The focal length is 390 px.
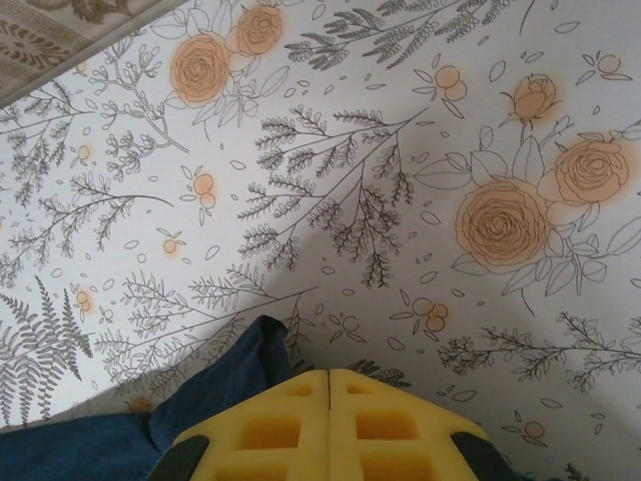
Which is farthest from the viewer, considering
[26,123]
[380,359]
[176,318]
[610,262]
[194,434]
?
[26,123]

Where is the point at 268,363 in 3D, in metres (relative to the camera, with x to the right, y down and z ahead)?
(-0.026, 0.058, 0.185)

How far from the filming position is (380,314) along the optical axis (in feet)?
0.632

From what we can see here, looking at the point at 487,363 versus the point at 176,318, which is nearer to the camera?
the point at 487,363

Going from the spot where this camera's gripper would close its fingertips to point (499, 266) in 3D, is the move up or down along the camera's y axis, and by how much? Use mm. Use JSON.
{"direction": "up", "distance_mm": 24}

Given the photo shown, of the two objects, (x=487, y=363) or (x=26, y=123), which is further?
(x=26, y=123)

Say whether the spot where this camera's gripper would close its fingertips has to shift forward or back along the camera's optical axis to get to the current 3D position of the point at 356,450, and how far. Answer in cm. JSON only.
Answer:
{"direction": "back", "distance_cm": 3.5}

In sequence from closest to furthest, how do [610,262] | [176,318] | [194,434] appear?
[194,434], [610,262], [176,318]

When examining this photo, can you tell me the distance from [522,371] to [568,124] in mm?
109

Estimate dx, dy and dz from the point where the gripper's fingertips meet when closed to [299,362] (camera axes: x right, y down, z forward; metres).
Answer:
(-0.014, 0.029, 0.113)

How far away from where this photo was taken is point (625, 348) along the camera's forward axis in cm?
16.1

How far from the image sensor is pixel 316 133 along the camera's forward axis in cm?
20.0

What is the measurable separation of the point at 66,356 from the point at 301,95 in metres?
0.229

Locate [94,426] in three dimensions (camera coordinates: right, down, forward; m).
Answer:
(-0.147, 0.120, 0.249)

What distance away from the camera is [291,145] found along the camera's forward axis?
20.4 centimetres

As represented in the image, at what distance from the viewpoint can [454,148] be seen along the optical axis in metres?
0.180

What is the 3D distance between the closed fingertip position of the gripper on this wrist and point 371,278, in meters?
0.104

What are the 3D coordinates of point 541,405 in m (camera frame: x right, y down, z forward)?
(0.096, 0.073, 0.171)

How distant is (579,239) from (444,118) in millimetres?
79

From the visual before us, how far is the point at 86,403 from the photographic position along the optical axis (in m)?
0.255

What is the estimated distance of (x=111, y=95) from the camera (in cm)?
24.1

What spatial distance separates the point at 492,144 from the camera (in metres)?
0.175

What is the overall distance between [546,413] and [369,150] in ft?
0.472

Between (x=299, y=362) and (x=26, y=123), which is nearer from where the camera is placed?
(x=299, y=362)

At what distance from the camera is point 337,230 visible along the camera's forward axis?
198 millimetres

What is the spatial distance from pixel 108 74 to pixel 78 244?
10.9cm

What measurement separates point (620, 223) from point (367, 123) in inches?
4.64
